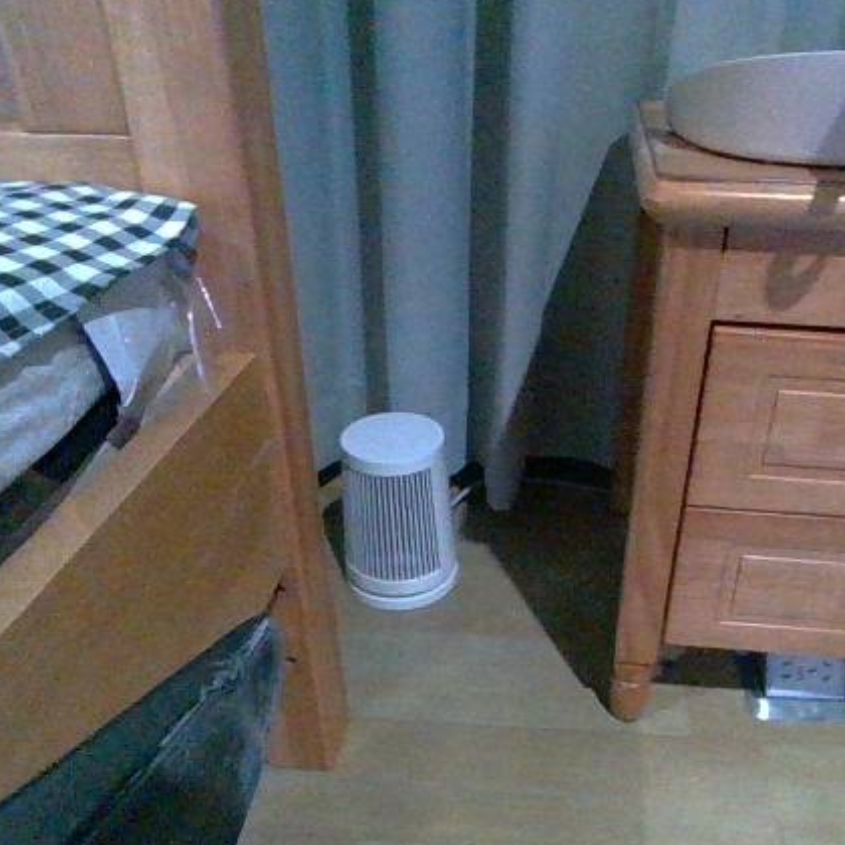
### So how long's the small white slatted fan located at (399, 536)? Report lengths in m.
0.222 metres

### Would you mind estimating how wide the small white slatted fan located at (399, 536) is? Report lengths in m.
0.115 metres

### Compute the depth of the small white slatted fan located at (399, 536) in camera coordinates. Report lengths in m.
0.877 metres

